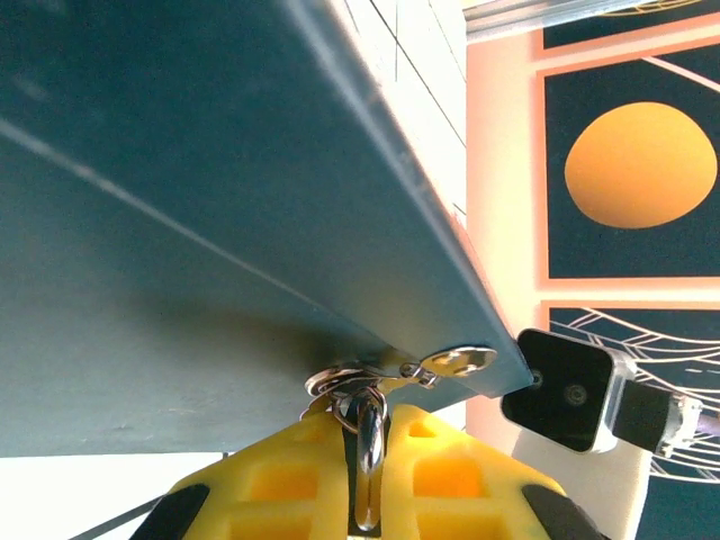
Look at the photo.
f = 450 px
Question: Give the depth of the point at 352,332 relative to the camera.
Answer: 0.075 m.

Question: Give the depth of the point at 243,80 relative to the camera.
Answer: 0.034 m.

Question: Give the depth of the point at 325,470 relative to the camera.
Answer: 0.068 m.

